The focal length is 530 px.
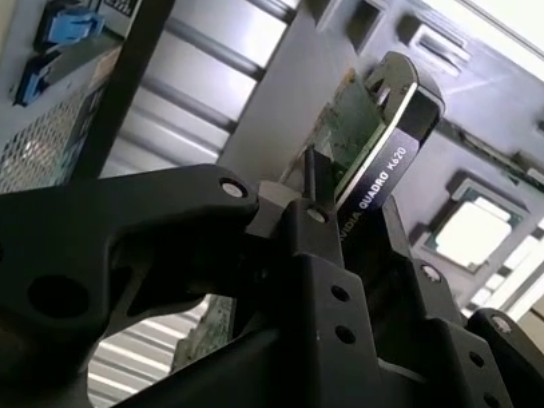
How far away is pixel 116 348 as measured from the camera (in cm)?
44.2

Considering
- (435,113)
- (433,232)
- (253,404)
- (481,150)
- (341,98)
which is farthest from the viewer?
(433,232)

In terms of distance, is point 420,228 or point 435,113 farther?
point 420,228

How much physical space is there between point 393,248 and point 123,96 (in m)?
0.242

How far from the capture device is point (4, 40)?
15.8 centimetres

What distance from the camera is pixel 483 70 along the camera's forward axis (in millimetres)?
311

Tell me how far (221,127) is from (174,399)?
0.291 metres

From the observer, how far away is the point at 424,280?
0.113 metres

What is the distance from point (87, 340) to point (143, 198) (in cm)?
3.1

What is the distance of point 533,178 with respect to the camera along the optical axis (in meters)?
0.324

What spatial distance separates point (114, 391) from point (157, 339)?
7.6cm

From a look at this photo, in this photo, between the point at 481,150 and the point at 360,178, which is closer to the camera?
the point at 360,178

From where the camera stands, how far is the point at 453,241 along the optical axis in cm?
35.2

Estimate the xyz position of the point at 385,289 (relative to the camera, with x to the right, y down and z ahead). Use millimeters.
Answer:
(26, 20, 120)

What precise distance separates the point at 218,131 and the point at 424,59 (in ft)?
0.448

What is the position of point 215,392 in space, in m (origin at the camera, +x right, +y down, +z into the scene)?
(-0.007, 0.025, 0.070)

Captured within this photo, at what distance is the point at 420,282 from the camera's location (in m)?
0.111

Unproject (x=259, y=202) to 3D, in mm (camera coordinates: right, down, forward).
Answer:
(-2, 0, 119)

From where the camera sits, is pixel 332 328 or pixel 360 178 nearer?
pixel 332 328

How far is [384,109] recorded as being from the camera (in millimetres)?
132

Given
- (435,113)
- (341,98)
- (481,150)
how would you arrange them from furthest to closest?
1. (481,150)
2. (341,98)
3. (435,113)

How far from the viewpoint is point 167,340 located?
435 millimetres
